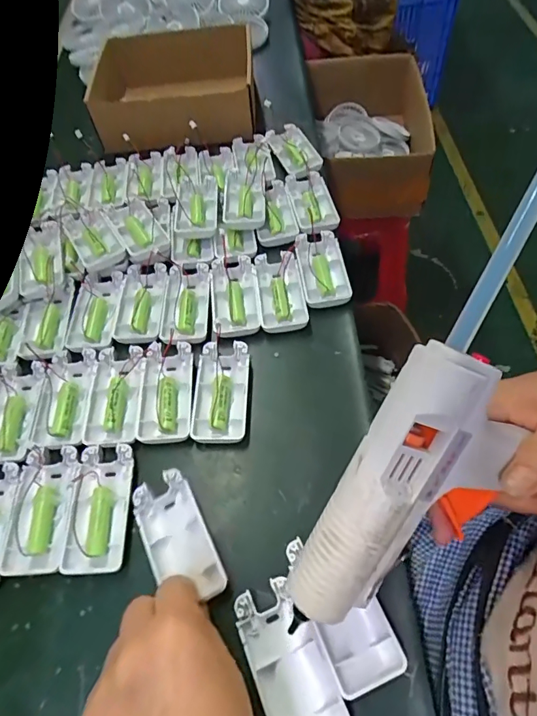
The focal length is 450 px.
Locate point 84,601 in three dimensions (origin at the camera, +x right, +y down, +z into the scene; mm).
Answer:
(-131, 173, 316)

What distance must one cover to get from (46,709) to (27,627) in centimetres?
5.3

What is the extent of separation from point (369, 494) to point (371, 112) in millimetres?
1037

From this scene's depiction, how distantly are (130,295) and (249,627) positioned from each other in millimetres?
317

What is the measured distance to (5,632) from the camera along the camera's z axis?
0.312m

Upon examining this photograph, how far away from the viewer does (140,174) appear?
552 millimetres

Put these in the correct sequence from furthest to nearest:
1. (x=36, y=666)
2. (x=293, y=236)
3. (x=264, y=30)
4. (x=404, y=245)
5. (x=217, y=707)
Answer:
(x=404, y=245) > (x=264, y=30) > (x=293, y=236) > (x=36, y=666) > (x=217, y=707)

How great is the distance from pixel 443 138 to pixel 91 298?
185.0 cm

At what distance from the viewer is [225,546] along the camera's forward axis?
333 mm

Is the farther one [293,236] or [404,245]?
[404,245]

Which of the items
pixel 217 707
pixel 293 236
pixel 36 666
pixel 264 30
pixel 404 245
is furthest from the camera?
pixel 404 245

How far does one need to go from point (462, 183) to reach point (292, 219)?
4.330 ft

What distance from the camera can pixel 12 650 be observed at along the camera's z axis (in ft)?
1.005

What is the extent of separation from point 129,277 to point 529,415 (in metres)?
0.377

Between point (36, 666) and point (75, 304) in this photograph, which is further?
point (75, 304)

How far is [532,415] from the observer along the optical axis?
26.5 cm

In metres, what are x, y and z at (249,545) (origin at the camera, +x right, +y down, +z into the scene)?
(-0.014, 0.140, 0.332)

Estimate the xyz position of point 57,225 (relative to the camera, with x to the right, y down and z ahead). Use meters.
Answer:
(-0.231, -0.146, 0.488)

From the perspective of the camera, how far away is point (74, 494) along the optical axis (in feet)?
1.130

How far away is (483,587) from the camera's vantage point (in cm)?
31.5

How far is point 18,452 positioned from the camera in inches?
14.53

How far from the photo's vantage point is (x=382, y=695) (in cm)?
27.6

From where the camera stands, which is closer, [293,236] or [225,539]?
[225,539]
